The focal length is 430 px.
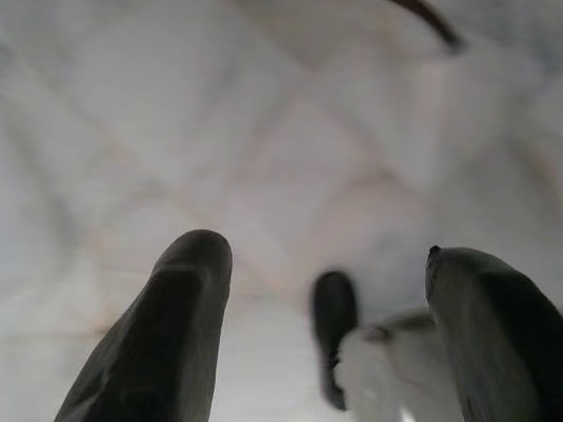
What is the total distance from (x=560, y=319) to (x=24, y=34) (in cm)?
93.5

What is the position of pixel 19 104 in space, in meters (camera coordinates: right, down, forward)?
(-0.458, -0.186, 0.755)

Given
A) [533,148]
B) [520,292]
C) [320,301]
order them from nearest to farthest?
[520,292]
[320,301]
[533,148]

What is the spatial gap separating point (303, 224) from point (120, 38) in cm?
47.5

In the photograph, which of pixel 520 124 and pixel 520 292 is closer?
pixel 520 292

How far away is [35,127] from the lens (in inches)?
29.32

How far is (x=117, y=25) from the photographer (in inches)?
30.48

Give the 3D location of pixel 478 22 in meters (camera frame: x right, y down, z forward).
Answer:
(0.351, -0.336, 0.752)

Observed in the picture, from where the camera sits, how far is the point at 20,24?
78.0 centimetres

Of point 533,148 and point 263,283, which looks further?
point 533,148

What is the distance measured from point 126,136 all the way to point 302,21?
0.365 meters

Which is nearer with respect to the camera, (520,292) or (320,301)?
(520,292)

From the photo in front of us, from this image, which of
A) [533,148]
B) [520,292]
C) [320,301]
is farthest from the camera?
[533,148]

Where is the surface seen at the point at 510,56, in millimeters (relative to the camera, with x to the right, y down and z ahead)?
(408, -275, 748)

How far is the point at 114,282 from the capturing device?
0.657m

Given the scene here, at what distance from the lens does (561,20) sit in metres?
0.756

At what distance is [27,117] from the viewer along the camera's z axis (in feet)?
2.460

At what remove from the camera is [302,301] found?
64.1 centimetres

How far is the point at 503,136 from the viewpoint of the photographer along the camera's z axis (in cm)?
72.9

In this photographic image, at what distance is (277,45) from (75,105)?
36.7 centimetres

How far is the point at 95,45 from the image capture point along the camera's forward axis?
0.770m

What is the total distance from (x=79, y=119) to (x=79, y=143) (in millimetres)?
45

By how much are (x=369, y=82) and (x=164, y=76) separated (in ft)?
1.172
